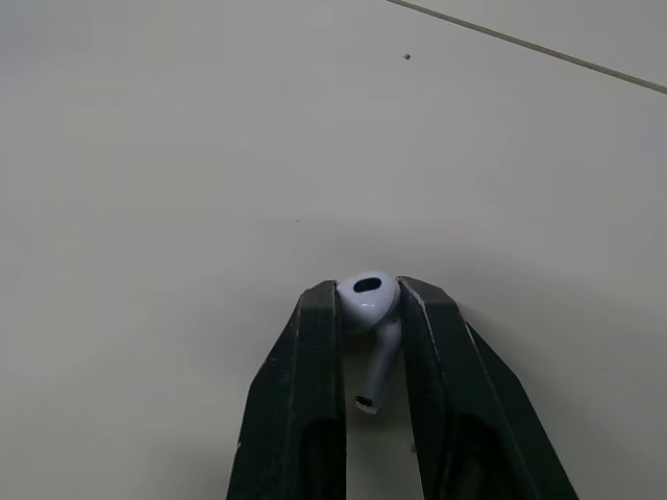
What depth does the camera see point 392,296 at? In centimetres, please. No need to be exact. 9 cm
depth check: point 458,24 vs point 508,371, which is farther point 458,24
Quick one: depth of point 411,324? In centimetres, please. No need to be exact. 8 cm
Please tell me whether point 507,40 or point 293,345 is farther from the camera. point 507,40
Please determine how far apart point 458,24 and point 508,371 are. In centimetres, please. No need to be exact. 13 cm
